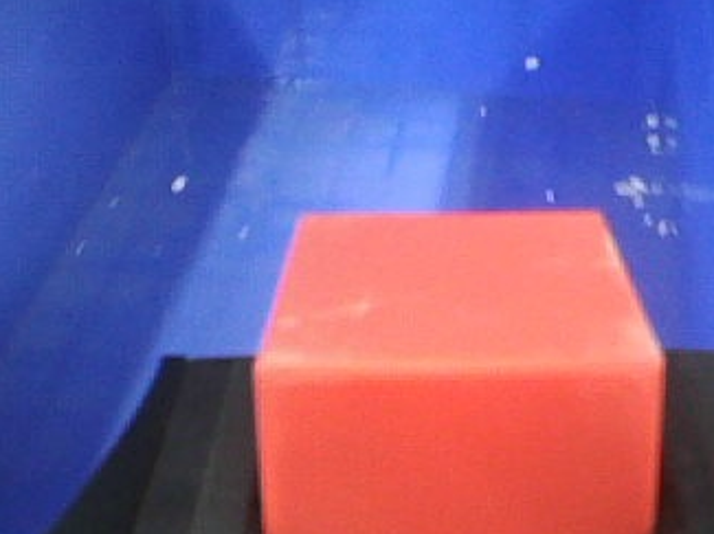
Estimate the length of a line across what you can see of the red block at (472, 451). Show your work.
True span ≈ 3.4 cm
Opposite edges: (258, 451), (662, 451)
Span in the image = 662 - 258 = 404 px
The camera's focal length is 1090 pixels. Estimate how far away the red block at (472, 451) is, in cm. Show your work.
Depth = focal length · true span / span in the image = 1090 · 3.4 / 404 = 9.2 cm
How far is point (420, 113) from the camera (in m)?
0.66
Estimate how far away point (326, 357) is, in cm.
8.9
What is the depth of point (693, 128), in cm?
55.8
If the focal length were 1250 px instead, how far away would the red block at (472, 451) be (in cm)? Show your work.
Depth = focal length · true span / span in the image = 1250 · 3.4 / 404 = 10.5 cm
